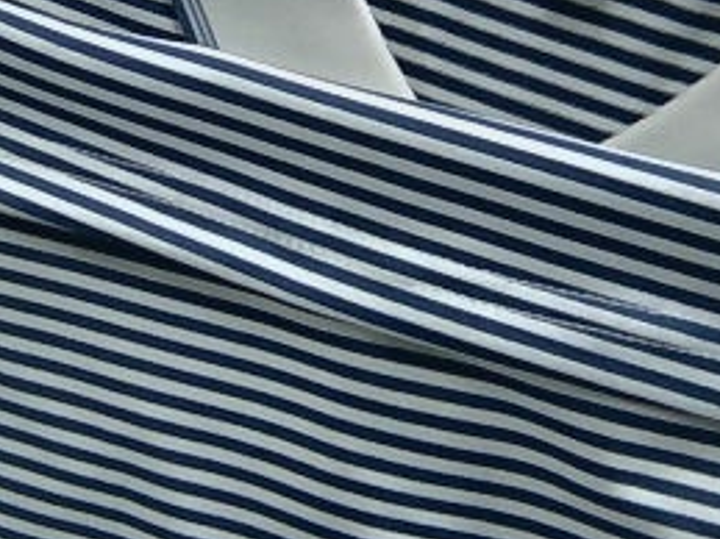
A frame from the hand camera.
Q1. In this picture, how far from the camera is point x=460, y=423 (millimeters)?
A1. 298

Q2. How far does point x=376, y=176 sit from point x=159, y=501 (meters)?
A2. 0.092

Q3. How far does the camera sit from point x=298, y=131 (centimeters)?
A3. 29.2

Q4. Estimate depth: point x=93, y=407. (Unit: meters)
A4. 0.306

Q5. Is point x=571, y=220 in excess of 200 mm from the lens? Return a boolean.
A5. true

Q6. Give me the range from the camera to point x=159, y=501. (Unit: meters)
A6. 0.305

